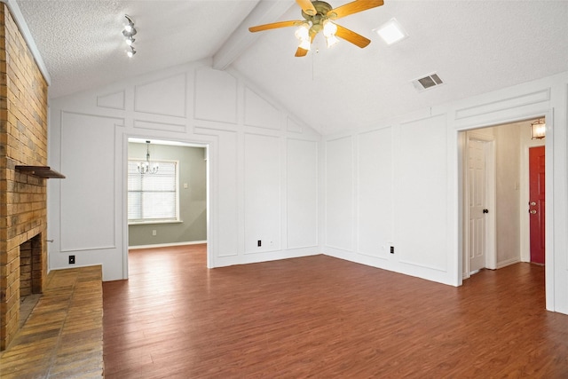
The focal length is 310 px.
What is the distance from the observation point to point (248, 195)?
5.78 meters

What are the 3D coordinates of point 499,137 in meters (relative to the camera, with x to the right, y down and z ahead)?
(3.78, -0.92, 5.37)

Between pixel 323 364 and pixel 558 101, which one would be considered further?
pixel 558 101

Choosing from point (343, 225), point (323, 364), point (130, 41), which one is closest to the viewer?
point (323, 364)

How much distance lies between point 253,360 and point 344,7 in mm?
2890

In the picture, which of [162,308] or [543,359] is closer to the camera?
[543,359]

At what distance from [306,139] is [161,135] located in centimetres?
291

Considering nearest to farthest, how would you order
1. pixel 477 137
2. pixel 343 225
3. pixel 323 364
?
1. pixel 323 364
2. pixel 477 137
3. pixel 343 225

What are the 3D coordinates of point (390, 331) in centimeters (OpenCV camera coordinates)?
(101, 134, 289)

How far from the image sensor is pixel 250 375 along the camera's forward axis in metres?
2.19

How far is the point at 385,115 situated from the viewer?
5203mm

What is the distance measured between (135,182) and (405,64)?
255 inches

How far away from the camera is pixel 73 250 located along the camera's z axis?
4.35 m

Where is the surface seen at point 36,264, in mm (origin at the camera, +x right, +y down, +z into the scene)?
(-2600, 793, 3221)

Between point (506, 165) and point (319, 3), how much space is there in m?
4.94

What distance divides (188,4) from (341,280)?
402 centimetres

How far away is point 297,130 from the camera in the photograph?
6.38 meters

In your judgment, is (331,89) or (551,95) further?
(331,89)

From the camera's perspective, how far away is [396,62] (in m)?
3.98

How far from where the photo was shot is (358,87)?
4.76 metres

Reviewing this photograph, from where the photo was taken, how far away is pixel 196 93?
17.4ft

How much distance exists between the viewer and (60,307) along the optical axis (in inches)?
112

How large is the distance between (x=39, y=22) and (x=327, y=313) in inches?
144
